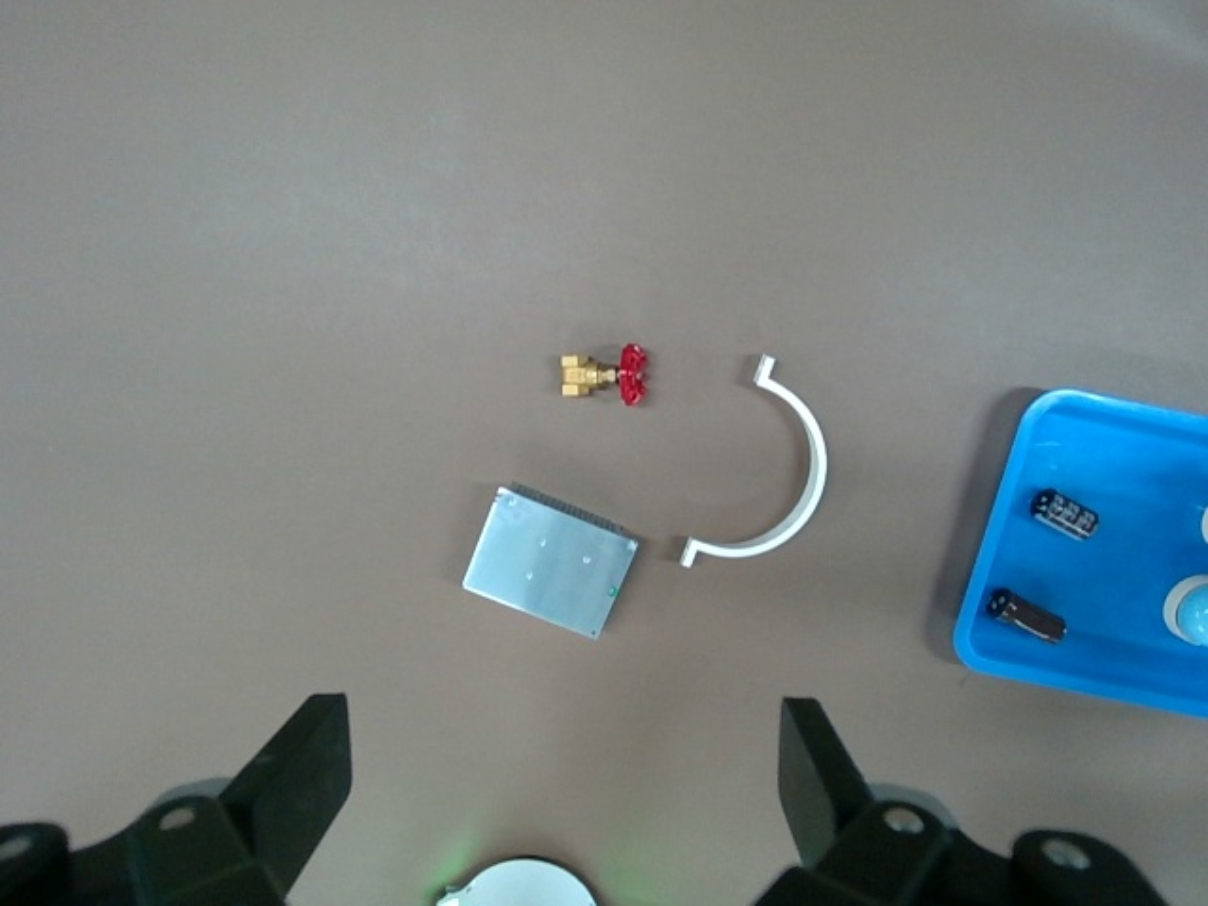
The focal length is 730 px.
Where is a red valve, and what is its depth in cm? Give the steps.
Pixel: (631, 372)
Edges: (632, 344), (632, 404)
Span in the image = 404 - 344 = 60 px
Physical span ≈ 5.0 cm
Distance from the camera = focal length · physical span / span in the image = 730 · 5.0 / 60 = 60.8 cm
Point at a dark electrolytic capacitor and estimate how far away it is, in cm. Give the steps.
Pixel: (1063, 514)
Edges: (1033, 498), (1096, 530)
Span in the image = √((1096 - 1033)² + (530 - 498)²) = 71 px
Physical span ≈ 5.8 cm
Distance from the camera = focal length · physical span / span in the image = 730 · 5.8 / 71 = 59.6 cm
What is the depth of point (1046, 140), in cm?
60.5
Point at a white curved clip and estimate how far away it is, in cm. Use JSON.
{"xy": [744, 548], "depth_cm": 65.2}
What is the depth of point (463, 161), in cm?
61.8
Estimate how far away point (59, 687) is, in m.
0.713
